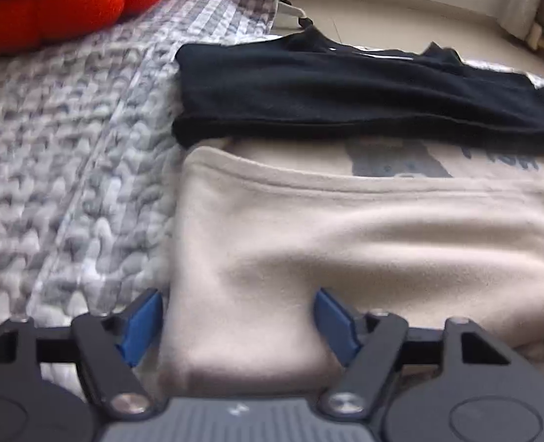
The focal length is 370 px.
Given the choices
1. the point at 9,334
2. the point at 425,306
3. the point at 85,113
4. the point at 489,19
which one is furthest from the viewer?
the point at 489,19

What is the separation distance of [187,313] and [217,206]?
0.214 feet

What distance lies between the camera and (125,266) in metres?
0.177

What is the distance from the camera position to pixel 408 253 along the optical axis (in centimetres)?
17.7

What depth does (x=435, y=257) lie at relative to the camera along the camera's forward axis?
0.576ft

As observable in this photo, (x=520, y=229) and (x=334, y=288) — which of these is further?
(x=520, y=229)

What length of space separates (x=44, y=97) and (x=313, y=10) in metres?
1.758

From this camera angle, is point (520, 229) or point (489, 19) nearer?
point (520, 229)

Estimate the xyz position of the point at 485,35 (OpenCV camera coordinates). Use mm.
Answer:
(1369, -1125, 1809)

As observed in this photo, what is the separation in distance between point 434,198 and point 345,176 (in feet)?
0.191

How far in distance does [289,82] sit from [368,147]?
0.078m

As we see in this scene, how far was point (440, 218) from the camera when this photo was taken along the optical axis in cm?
19.9

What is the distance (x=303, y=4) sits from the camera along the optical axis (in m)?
1.777

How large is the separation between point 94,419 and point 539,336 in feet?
0.644

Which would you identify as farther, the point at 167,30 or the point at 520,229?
the point at 167,30

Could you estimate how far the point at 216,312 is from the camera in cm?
14.5

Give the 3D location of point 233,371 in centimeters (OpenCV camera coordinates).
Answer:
(-1.3, 5.6, 12.8)

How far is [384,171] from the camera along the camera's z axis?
237mm

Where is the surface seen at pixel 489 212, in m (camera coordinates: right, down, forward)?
(0.144, -0.005, 0.213)

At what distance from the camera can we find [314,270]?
166 millimetres

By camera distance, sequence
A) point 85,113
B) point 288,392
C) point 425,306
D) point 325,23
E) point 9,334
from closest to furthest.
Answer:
point 9,334
point 288,392
point 425,306
point 85,113
point 325,23

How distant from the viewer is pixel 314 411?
0.205 ft

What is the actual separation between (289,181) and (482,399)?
0.161 metres
